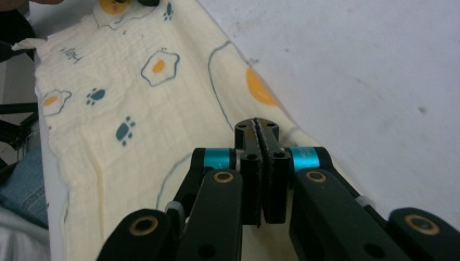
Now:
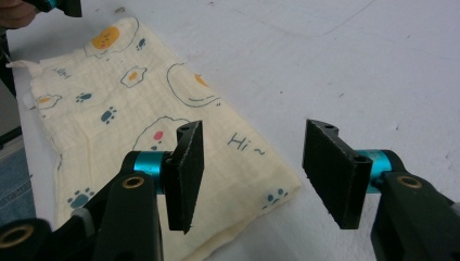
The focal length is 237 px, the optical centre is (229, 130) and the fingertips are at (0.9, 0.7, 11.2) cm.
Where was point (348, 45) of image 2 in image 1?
out of view
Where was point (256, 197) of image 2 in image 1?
out of view
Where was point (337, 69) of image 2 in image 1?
out of view
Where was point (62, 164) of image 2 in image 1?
[69, 214]
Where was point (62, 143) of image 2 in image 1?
[69, 175]
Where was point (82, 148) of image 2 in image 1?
[92, 189]
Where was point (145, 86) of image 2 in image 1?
[178, 88]
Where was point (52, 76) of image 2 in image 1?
[60, 60]
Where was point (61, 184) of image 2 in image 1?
[68, 248]
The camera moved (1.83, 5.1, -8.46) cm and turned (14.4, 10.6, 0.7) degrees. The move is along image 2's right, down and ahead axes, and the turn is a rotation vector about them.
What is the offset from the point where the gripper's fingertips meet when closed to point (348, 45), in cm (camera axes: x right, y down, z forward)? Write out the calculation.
In image 1: out of view, so can't triangulate
Estimated depth: about 20.5 cm
Right of the camera = (x - centre x) * depth / focal length = (348 - 229) * 20.5 / 237 = 10.3 cm
Down from the camera = (y - centre y) * depth / focal length = (45 - 130) * 20.5 / 237 = -7.4 cm
Offset = (right, down, depth) - fingertips = (10.3, -7.4, 20.5) - (0.9, 0.7, 11.2) = (9.4, -8.1, 9.3) cm
Between the fingers? no
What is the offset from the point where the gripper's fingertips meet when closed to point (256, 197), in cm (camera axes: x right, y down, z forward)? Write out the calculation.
In image 1: out of view, so can't triangulate
Estimated depth: about 14.1 cm
Right of the camera = (x - centre x) * depth / focal length = (256 - 229) * 14.1 / 237 = 1.6 cm
Down from the camera = (y - centre y) * depth / focal length = (197 - 130) * 14.1 / 237 = 4.0 cm
Offset = (right, down, depth) - fingertips = (1.6, 4.0, 14.1) - (0.9, 0.7, 11.2) = (0.7, 3.3, 2.9) cm
Between the fingers? no
